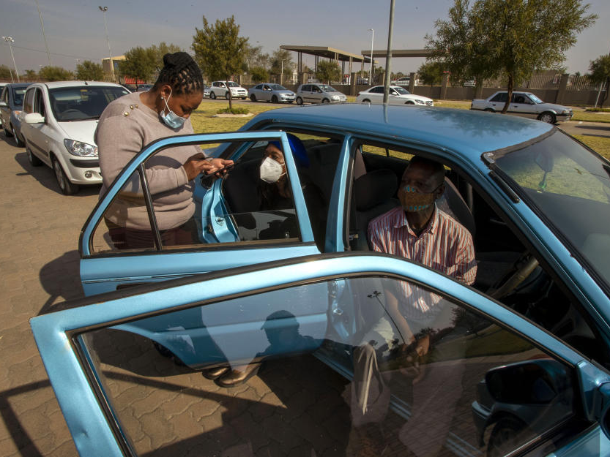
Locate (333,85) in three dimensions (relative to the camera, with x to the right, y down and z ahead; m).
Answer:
(3.61, -18.06, 44.93)

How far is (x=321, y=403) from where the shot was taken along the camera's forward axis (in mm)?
1048

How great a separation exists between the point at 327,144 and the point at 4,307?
3.35 m

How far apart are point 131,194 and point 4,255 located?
12.1 feet

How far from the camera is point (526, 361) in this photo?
118 centimetres

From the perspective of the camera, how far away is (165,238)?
193 cm

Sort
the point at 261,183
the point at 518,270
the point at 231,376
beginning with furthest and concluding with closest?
the point at 261,183
the point at 518,270
the point at 231,376

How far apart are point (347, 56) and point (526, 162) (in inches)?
2128

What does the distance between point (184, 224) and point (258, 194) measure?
0.52m

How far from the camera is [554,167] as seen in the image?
195cm

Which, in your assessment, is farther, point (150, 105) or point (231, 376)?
point (150, 105)

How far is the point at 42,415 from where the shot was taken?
2.15m

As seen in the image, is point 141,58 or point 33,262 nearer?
point 33,262

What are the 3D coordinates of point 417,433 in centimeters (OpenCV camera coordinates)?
(33, 61, 106)

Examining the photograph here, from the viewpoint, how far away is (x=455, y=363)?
1.18 m

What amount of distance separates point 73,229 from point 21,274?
128 centimetres

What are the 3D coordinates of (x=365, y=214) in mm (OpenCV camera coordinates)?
(422, -97, 2470)

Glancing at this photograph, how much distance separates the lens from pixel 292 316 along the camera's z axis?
3.36ft

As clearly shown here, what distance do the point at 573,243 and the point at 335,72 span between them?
55597 millimetres

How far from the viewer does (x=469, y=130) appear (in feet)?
6.08

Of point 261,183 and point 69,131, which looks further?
point 69,131

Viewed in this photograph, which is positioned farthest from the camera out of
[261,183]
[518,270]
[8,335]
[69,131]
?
[69,131]

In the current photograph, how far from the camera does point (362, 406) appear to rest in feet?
3.53
